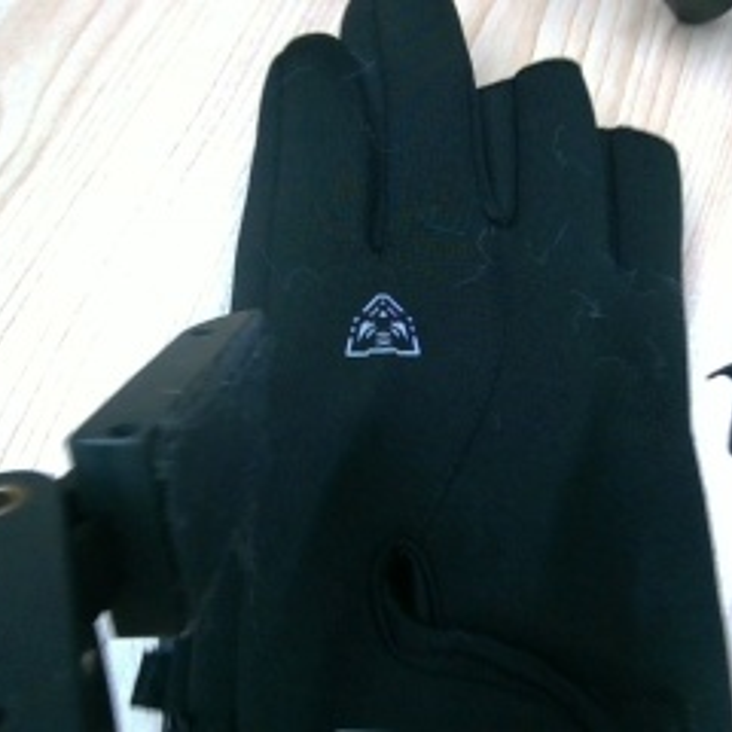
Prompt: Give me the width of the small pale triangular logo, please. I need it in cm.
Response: 1.4 centimeters

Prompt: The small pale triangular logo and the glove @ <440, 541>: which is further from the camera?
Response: the small pale triangular logo

